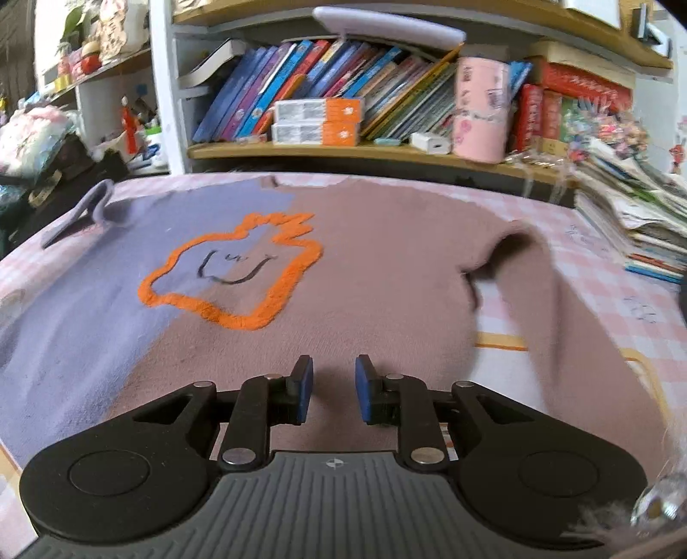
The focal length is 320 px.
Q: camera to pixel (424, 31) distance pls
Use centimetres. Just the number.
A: 32.3
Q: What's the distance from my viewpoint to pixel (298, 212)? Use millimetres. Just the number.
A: 337
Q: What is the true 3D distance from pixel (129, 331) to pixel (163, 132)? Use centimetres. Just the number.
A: 50.8
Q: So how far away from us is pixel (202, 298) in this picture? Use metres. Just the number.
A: 0.226
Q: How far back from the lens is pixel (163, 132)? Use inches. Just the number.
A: 20.2
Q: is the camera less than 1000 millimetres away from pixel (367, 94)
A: yes
